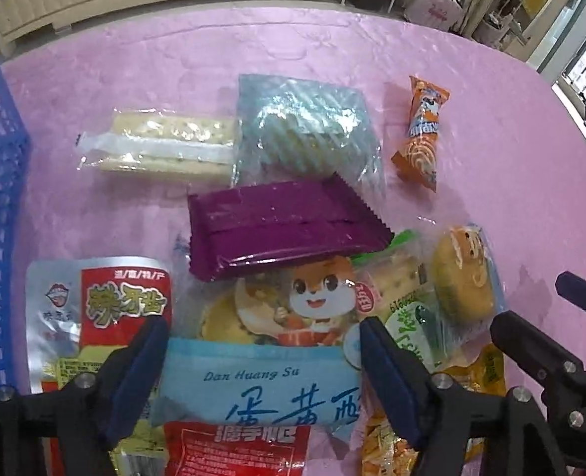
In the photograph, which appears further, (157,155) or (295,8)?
(295,8)

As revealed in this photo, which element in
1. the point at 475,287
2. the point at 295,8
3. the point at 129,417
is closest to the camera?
the point at 129,417

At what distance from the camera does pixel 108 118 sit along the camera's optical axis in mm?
153

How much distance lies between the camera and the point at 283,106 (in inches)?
4.96

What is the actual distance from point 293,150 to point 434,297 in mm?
97

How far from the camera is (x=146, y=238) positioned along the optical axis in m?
0.128

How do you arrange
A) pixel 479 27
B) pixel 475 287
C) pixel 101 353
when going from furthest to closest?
1. pixel 479 27
2. pixel 475 287
3. pixel 101 353

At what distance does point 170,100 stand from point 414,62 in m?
0.225

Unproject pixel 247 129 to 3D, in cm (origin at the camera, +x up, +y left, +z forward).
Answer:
(4.8, 1.9, 12.6)

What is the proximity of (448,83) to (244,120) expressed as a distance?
0.225 m

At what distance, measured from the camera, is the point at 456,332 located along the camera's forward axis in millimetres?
132

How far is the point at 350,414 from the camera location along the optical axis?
9.6 cm

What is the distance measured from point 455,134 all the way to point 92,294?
0.841 feet

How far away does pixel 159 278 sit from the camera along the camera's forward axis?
0.121 metres

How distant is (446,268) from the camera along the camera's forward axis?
0.135m

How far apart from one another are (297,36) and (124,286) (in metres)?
0.234

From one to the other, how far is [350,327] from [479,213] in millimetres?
130

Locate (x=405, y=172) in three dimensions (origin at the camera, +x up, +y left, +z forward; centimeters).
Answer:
(3.8, -6.7, 16.7)

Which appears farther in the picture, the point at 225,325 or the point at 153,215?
the point at 153,215

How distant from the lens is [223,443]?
9.8 cm

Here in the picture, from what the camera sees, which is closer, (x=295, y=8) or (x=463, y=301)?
(x=463, y=301)

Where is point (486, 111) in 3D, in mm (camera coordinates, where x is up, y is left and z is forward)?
(122, -193, 235)

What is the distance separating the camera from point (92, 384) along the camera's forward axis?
0.201 feet
